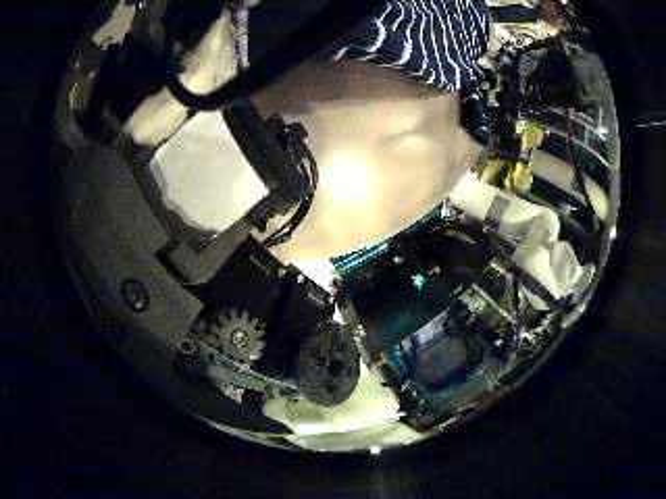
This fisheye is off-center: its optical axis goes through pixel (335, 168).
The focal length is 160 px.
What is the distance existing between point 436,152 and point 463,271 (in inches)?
12.22

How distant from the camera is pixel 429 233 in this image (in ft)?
1.316

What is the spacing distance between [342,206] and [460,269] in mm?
367

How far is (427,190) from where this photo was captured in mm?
230

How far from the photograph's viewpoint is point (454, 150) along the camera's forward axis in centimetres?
22.8

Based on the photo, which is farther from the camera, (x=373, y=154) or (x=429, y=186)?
(x=429, y=186)

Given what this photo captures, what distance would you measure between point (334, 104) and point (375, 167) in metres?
0.084

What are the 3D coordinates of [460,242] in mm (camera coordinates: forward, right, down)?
(353, 367, 217)

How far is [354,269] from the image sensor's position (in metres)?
0.335

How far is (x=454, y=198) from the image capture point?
13.52 inches

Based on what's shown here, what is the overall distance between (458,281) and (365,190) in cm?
33.8

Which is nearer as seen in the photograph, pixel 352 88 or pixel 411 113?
pixel 352 88

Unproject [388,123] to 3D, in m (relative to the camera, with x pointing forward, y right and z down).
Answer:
(0.164, 0.058, -0.049)

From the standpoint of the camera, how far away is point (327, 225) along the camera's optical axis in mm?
181

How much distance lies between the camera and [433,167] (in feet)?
0.716

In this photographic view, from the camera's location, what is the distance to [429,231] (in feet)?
1.305

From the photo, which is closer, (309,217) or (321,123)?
(321,123)

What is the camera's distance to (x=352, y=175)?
0.558ft

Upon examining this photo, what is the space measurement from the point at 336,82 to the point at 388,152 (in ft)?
0.317

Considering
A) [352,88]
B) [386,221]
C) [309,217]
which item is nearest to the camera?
[352,88]

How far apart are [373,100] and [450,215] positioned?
0.440 meters

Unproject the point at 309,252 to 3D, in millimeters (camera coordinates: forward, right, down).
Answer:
(185, -34, 108)

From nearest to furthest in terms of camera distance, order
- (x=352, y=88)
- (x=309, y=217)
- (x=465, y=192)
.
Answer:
(x=352, y=88) → (x=309, y=217) → (x=465, y=192)
